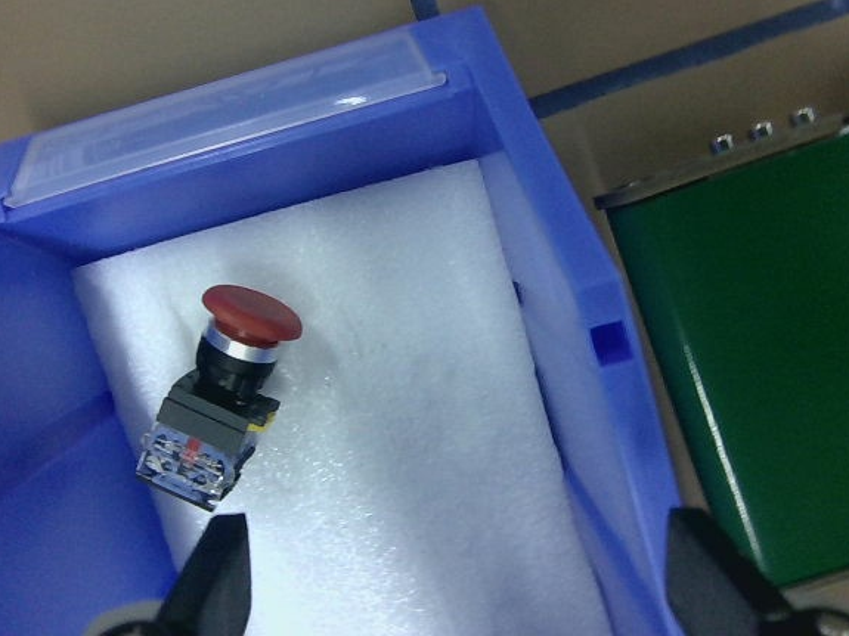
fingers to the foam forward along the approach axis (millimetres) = 117
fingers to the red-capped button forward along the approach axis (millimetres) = 84
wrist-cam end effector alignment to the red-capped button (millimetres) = 64 left / 36 up
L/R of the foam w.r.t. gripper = left
